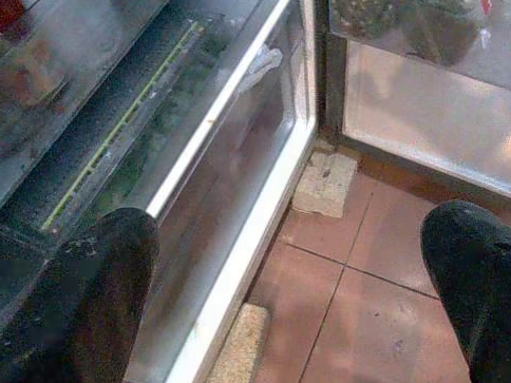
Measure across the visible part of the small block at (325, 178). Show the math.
Real span ~ 11.1 cm
Edges: (315, 212), (333, 153)
Span in pixels = sqrt((333 - 315)**2 + (212 - 153)**2) = 62 px
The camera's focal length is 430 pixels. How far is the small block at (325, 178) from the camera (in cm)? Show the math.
Depth = focal length * real span / span in pixels = 430 * 11.1 / 62 = 77.0 cm
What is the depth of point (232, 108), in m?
0.450
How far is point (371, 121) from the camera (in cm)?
67.8
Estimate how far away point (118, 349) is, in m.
0.078
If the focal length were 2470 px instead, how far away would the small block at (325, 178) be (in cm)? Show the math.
Depth = focal length * real span / span in pixels = 2470 * 11.1 / 62 = 442.2 cm
